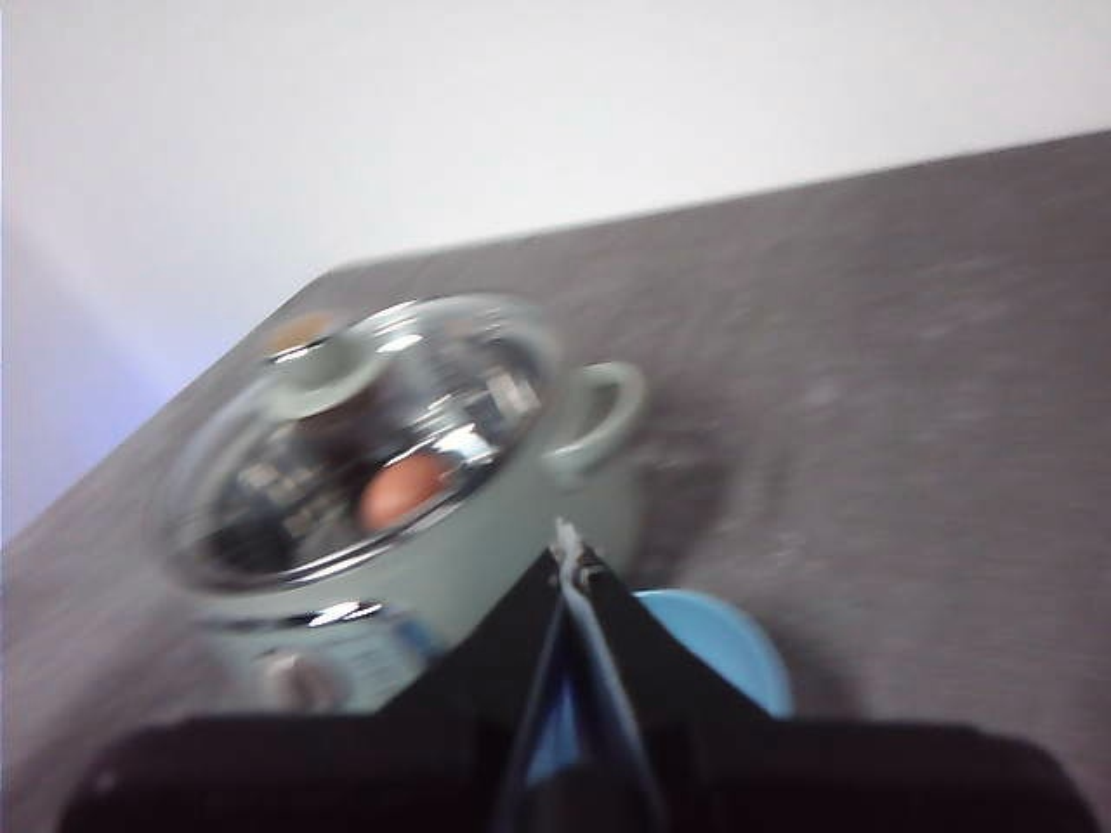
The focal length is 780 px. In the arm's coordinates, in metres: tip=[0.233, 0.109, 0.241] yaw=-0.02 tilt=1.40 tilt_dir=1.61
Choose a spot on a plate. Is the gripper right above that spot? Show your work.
Plate: pixel (738, 651)
Going straight down, the gripper lands: below the image
Offset right in the image ~ 0.017 m
Offset up in the image ~ 0.133 m
Image right, in the arm's axes = (cos(yaw), sin(yaw)) = (cos(-0.02), sin(-0.02)) = (1.000, -0.020)
Image up, in the arm's axes = (-sin(yaw), cos(yaw)) = (0.020, 1.000)
Move = offset right * image right + offset up * image up = 0.017 * (1.000, -0.020) + 0.133 * (0.020, 1.000) = (0.020, 0.133) m
Target = tip + move = (0.233, 0.109) + (0.020, 0.133) = (0.253, 0.242) m
Distance to move = sqrt(0.020**2 + 0.133**2) = 0.134 m
Lined up (within 0.02 m)? 0.134 >= 0.02, so no
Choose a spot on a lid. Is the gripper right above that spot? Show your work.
Lid: pixel (332, 459)
Going straight down, the gripper lands: below the image
Offset right in the image ~ -0.208 m
Offset up in the image ~ 0.322 m
Image right, in the arm's axes = (cos(yaw), sin(yaw)) = (cos(-0.02), sin(-0.02)) = (1.000, -0.020)
Image up, in the arm's axes = (-sin(yaw), cos(yaw)) = (0.020, 1.000)
Move = offset right * image right + offset up * image up = -0.208 * (1.000, -0.020) + 0.322 * (0.020, 1.000) = (-0.202, 0.326) m
Target = tip + move = (0.233, 0.109) + (-0.202, 0.326) = (0.031, 0.435) m
Distance to move = sqrt((-0.202)**2 + 0.326**2) = 0.384 m
Lined up (within 0.02 m)? 0.384 >= 0.02, so no
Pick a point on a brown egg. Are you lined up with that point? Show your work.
Brown egg: pixel (403, 491)
Going straight down, the gripper lands: below the image
Offset right in the image ~ -0.145 m
Offset up in the image ~ 0.258 m
Image right, in the arm's axes = (cos(yaw), sin(yaw)) = (cos(-0.02), sin(-0.02)) = (1.000, -0.020)
Image up, in the arm's axes = (-sin(yaw), cos(yaw)) = (0.020, 1.000)
Move = offset right * image right + offset up * image up = -0.145 * (1.000, -0.020) + 0.258 * (0.020, 1.000) = (-0.140, 0.261) m
Target = tip + move = (0.233, 0.109) + (-0.140, 0.261) = (0.093, 0.370) m
Distance to move = sqrt((-0.140)**2 + 0.261**2) = 0.296 m
Lined up (within 0.02 m)? 0.296 >= 0.02, so no
